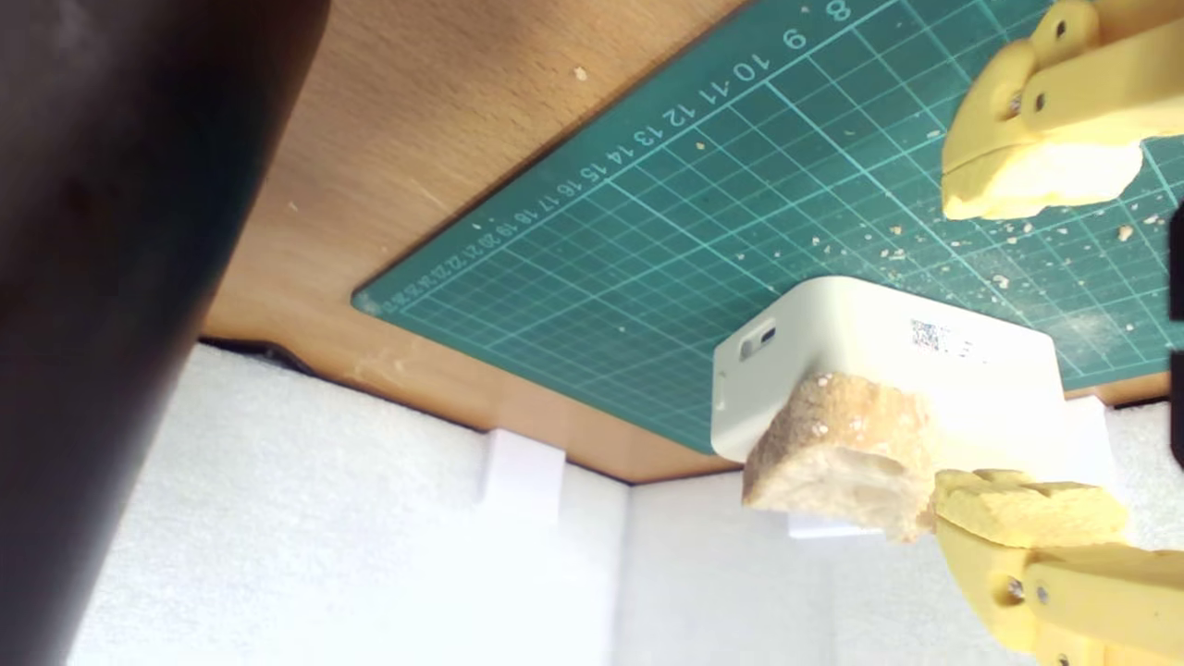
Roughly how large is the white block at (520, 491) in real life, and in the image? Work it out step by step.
Actual size: about 7.0 cm
Endpoints: (517, 521), (527, 438)
Size in pixels = sqrt((527 - 517)^2 + (521 - 438)^2) = 84 px
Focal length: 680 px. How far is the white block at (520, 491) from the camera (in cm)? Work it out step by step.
Depth = focal length * actual size / size in pixels = 680 * 7.0 / 84 = 56.7 cm
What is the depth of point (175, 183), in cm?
11.9
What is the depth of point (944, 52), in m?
0.21
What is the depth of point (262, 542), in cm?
45.5
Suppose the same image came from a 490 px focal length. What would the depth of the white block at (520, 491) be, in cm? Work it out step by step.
Depth = focal length * actual size / size in pixels = 490 * 7.0 / 84 = 40.8 cm
